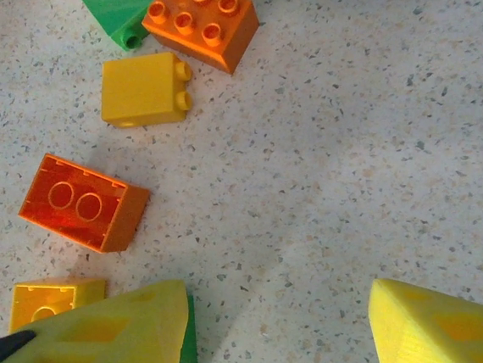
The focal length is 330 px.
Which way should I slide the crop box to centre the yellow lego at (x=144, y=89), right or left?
left
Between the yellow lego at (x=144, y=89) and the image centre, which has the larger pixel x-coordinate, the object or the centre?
the centre
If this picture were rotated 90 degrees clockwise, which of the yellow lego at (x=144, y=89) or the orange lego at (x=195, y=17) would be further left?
the yellow lego
